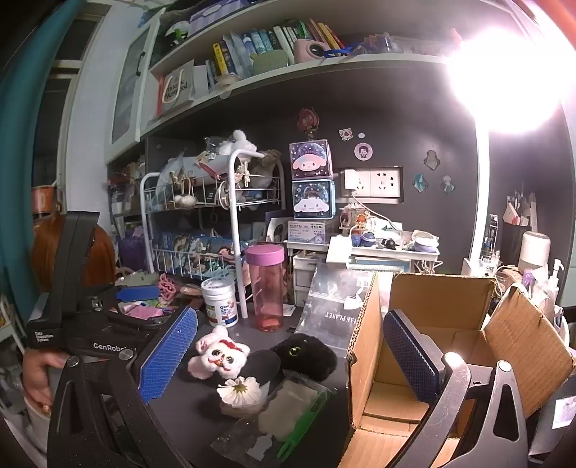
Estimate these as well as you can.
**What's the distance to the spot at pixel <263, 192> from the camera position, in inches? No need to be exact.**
~24 inches

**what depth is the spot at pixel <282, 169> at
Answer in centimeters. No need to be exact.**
~63 centimeters

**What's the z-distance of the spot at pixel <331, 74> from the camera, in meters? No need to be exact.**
~0.33 meters

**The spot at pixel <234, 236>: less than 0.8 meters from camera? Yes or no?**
yes

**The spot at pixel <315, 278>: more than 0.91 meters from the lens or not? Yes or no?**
no

